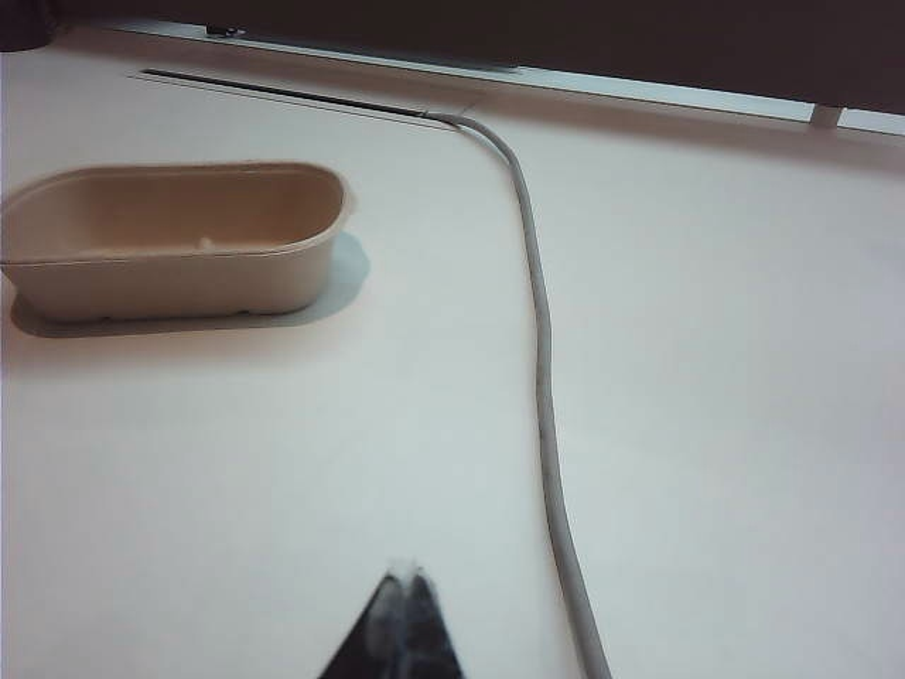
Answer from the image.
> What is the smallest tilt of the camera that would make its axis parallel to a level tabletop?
38 deg
